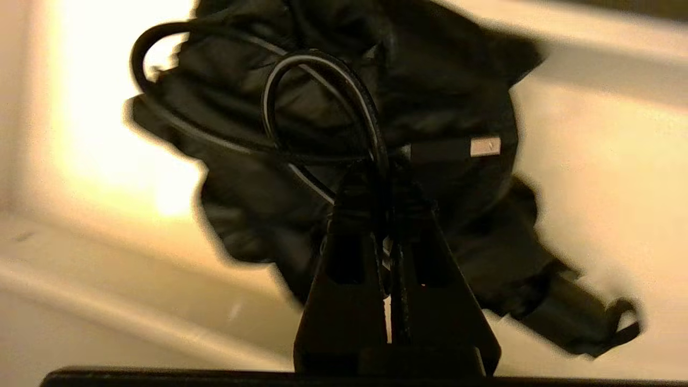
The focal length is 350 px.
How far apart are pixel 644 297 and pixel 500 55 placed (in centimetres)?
17.6

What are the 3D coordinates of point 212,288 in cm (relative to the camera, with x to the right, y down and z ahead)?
(-9.2, 6.5, 24.1)

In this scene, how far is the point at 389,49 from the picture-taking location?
0.142m

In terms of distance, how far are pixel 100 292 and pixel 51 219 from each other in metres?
0.093

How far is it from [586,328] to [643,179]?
9.1 centimetres

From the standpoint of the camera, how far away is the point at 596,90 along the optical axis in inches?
7.18

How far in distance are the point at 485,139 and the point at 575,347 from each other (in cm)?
13.3

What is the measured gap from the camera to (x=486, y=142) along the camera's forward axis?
145 millimetres

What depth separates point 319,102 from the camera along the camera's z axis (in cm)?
15.3

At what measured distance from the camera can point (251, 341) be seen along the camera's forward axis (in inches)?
8.03

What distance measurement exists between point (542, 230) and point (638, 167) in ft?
0.203

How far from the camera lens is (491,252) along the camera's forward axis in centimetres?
16.0

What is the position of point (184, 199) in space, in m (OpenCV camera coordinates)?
(-0.110, 0.004, 0.239)

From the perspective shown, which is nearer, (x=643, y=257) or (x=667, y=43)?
(x=667, y=43)

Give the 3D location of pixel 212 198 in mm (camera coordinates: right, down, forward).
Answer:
(-70, 2, 185)

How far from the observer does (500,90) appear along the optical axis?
0.146m

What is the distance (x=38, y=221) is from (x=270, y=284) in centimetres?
18.4

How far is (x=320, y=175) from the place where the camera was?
155 millimetres

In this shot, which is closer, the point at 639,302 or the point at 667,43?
the point at 667,43

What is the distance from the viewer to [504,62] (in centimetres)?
14.6
